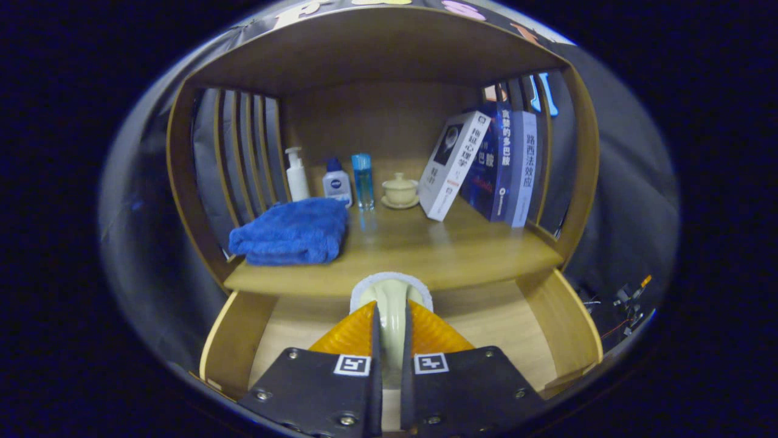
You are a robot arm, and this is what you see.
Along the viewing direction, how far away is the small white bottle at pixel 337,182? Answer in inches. 17
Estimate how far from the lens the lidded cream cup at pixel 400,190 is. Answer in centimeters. 40
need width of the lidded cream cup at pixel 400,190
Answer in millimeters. 70
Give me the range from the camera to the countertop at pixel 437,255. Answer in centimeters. 28
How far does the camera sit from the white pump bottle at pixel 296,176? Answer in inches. 16
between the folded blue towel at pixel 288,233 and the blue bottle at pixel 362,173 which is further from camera blue bottle
